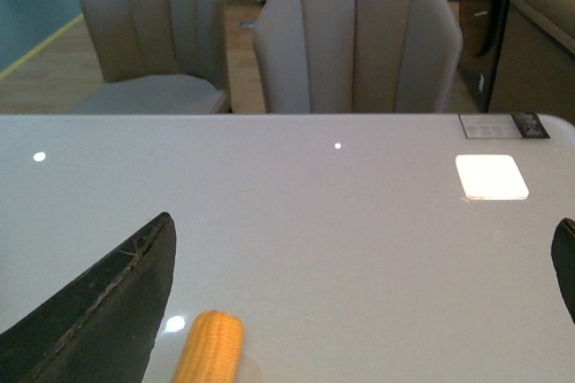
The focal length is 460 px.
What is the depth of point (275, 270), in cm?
53.8
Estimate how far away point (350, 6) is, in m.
1.03
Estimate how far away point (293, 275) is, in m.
0.53
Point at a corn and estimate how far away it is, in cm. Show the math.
Pixel: (205, 357)
Endpoints: (183, 351), (237, 371)
Span in pixels = √((237 - 183)² + (371 - 351)²) = 58 px
Actual span ≈ 4.9 cm
Distance from the camera = focal length × actual span / span in pixels = 460 × 4.9 / 58 = 38.9 cm
